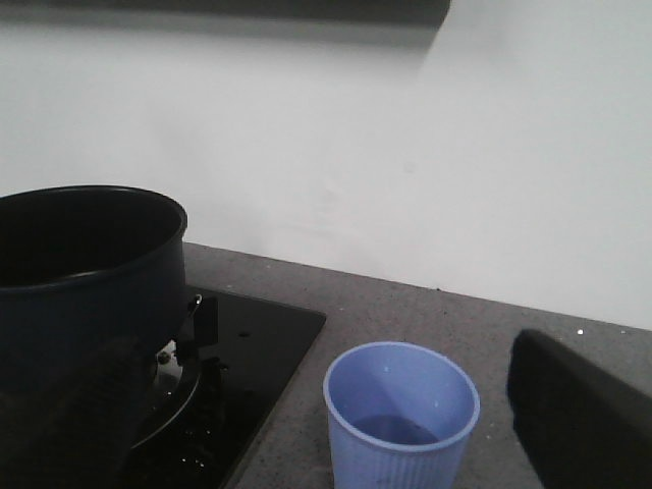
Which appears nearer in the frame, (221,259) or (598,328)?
(598,328)

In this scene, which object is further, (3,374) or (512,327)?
(512,327)

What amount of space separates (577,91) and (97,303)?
432 millimetres

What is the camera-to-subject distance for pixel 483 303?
0.547 metres

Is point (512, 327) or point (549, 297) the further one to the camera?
point (549, 297)

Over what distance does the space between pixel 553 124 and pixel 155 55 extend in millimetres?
436

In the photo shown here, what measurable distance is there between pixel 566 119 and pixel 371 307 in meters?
0.265

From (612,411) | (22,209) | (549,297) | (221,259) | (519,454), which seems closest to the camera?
(612,411)

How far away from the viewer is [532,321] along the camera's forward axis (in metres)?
0.518

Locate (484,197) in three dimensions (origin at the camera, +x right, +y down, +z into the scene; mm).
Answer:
(161, -38, 521)

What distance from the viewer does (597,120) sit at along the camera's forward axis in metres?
0.461

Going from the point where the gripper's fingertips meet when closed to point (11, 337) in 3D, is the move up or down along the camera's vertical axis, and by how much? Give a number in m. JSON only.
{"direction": "down", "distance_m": 0.028}

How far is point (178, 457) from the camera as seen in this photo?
0.346 metres

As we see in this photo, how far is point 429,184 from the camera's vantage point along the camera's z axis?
0.534m

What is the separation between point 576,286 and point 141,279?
434mm

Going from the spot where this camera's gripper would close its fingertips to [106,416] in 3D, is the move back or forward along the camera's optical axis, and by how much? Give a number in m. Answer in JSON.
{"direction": "back", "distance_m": 0.021}

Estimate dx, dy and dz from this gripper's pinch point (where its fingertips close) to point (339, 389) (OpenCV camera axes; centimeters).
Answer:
(0.5, 5.9, 17.3)

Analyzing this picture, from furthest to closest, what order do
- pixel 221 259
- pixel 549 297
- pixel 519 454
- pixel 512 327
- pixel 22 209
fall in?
pixel 221 259
pixel 549 297
pixel 512 327
pixel 22 209
pixel 519 454

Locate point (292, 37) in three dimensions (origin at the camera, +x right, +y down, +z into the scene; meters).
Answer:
(-0.038, -0.204, 0.520)

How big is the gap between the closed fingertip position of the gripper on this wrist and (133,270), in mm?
230

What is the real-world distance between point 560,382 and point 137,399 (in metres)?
0.087

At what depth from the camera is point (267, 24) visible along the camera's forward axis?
20.58 inches

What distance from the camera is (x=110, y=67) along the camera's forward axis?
1.975ft

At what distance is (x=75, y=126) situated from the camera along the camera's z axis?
0.651m

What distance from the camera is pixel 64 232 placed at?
42.6 centimetres

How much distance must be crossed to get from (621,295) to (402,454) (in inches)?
15.45

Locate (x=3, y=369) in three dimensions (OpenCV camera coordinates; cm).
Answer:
(-19.6, 8.1, 30.2)
